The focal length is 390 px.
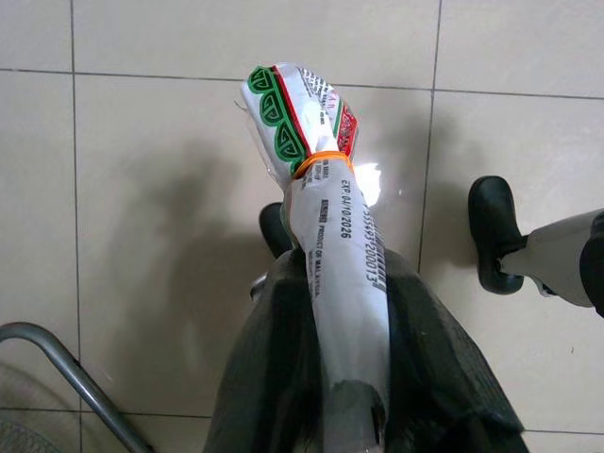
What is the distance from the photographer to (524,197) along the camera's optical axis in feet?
2.064

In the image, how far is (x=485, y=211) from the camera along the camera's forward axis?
61.7 cm

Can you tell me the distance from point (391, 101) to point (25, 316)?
0.692 metres

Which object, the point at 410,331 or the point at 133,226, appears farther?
the point at 133,226

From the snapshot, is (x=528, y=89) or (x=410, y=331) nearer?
(x=410, y=331)

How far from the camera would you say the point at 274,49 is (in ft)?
1.957

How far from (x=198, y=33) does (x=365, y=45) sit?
0.865ft

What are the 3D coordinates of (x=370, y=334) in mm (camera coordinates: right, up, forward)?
(10, -17, 61)

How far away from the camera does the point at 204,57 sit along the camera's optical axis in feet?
1.962

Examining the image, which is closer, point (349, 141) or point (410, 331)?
point (410, 331)

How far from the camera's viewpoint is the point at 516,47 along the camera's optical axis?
1.980 feet

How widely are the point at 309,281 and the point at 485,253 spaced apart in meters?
0.621

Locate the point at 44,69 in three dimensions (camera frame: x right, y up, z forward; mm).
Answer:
(-403, 245, 581)

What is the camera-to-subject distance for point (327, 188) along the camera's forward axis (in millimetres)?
87

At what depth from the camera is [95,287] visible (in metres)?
0.630

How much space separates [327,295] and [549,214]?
27.38 inches

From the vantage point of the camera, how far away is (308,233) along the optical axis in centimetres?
7.7
